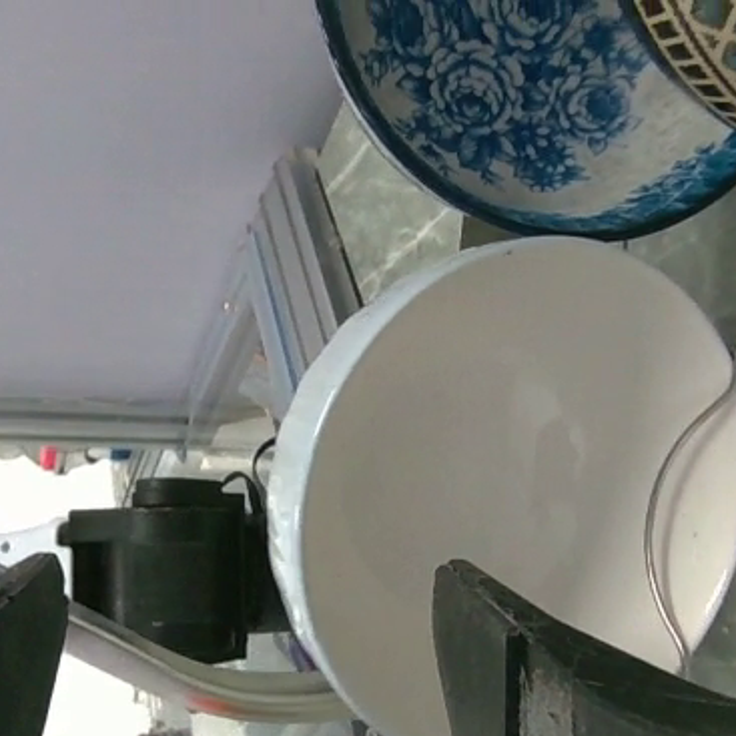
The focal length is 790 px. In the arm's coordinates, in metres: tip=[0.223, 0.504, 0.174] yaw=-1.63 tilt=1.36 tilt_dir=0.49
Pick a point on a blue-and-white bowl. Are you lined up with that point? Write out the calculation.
Blue-and-white bowl: pixel (530, 111)
Where the gripper would land, going straight down: (720, 565)
Gap right in the picture ≈ -0.019 m
Gap up in the picture ≈ 0.123 m
Picture right, in the arm's axes = (cos(yaw), sin(yaw)) = (cos(-1.63), sin(-1.63)) = (-0.059, -0.998)
Picture up, in the arm's axes = (-sin(yaw), cos(yaw)) = (0.998, -0.059)
Move = gap right · picture right + gap up · picture up = -0.019 · (-0.059, -0.998) + 0.123 · (0.998, -0.059) = (0.124, 0.012) m
New position = tip + move = (0.223, 0.504) + (0.124, 0.012) = (0.347, 0.516) m
Length of the move = √(0.124² + 0.012²) = 0.125 m
Lined up (within 0.02 m)? 0.125 ≥ 0.02, so no
